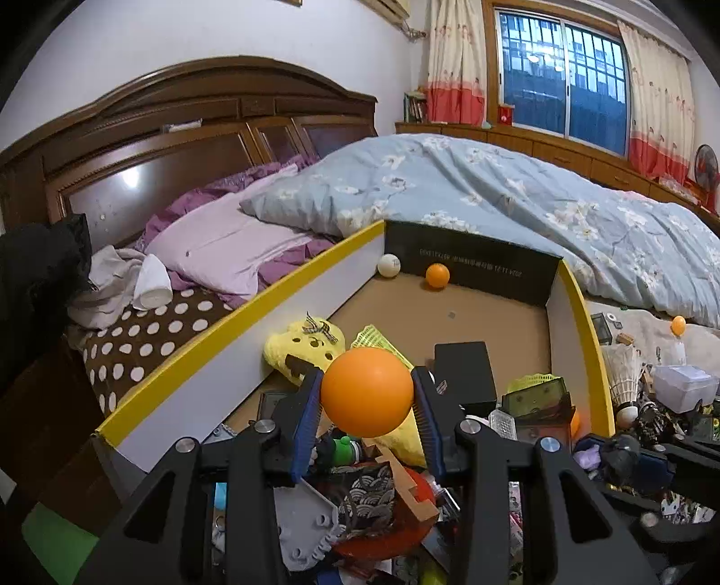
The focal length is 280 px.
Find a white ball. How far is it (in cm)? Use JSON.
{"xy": [388, 265], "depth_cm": 46.3}
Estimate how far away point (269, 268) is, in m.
0.482
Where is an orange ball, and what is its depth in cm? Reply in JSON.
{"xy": [366, 389], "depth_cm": 9.7}
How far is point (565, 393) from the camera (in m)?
0.167
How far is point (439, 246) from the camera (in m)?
0.440
